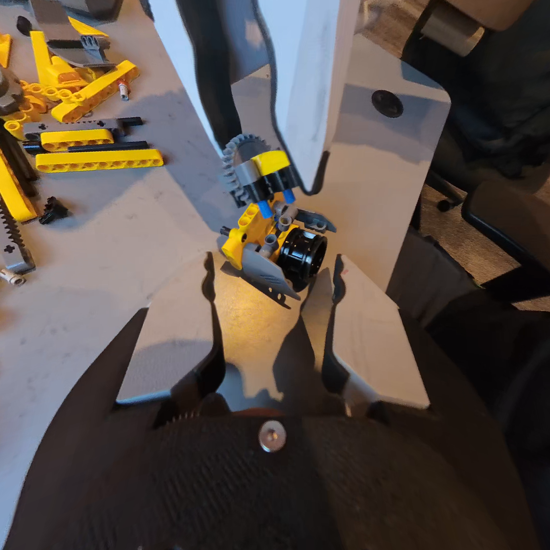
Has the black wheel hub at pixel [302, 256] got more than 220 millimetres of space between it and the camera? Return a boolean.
false
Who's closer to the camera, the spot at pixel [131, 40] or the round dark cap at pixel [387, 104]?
spot at pixel [131, 40]
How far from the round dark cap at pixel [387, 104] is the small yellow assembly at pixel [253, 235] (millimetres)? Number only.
216
